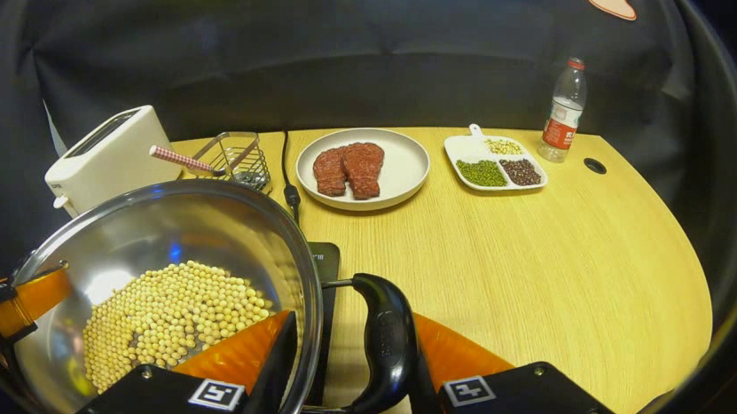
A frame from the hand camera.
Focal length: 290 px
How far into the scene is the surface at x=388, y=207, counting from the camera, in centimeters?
Around 39.2 cm
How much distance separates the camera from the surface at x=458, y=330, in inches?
Around 9.9 in
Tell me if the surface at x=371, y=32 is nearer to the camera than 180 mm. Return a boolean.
False
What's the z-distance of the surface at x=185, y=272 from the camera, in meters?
Around 0.197 m
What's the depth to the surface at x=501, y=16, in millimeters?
Around 373 mm
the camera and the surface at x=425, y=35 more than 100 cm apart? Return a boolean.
False
